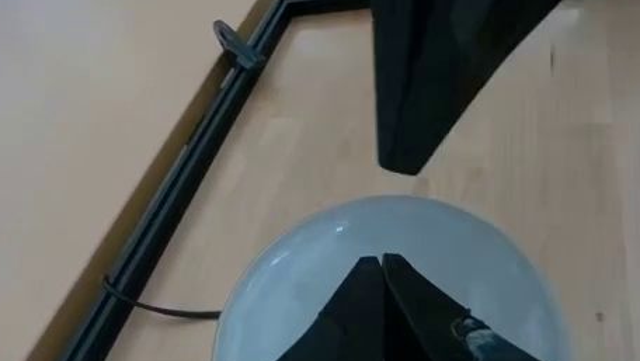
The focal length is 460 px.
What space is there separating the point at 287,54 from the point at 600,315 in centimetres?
37.2

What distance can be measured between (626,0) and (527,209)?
22.8 centimetres

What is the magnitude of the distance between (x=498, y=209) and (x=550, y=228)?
0.034 meters

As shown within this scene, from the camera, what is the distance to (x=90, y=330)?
324 mm

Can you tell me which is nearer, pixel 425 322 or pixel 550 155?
pixel 425 322

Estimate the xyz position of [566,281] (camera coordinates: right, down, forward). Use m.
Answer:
(0.144, 0.059, 0.256)

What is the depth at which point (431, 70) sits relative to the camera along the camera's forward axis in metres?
0.114

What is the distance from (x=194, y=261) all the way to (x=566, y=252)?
26.4cm

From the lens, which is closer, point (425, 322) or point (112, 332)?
point (425, 322)

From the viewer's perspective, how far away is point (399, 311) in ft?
0.258

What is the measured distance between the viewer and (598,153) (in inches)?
11.82

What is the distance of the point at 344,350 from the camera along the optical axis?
62 millimetres

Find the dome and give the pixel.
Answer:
(310, 273)

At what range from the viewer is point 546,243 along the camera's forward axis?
0.273m

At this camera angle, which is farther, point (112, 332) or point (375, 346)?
point (112, 332)

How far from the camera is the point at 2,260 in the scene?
41.1 centimetres

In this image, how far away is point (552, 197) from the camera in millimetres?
292

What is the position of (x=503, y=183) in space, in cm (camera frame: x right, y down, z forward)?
(12.7, 0.2, 31.0)
